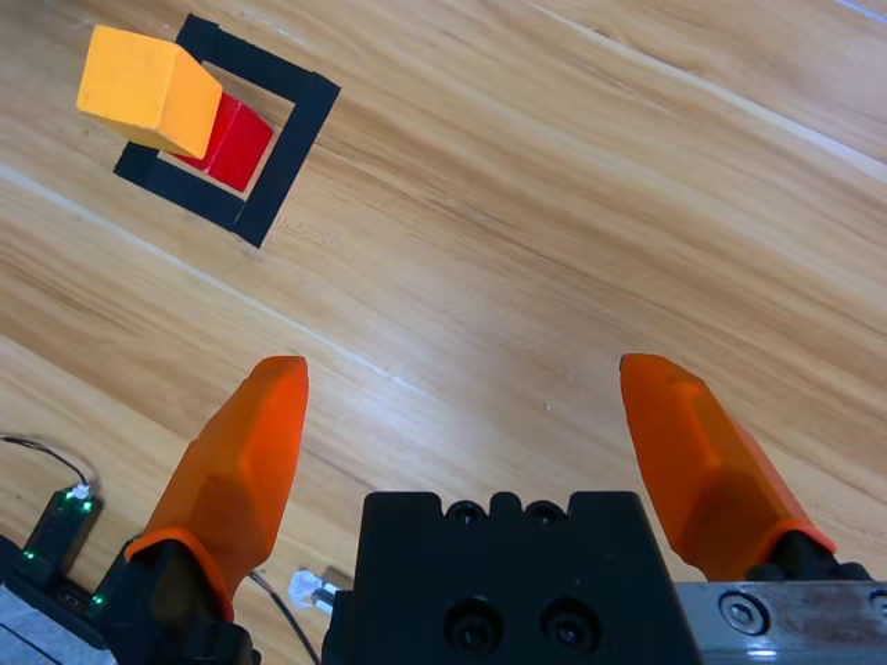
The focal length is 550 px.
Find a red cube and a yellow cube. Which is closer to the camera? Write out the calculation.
Red cube: pixel (233, 143), depth ≈ 28.0 cm
Yellow cube: pixel (144, 87), depth ≈ 23.3 cm
Depths: 23.3 < 28.0
Answer: yellow cube
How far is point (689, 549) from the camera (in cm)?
11.0
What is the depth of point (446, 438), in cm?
30.4
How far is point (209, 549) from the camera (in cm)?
9.0
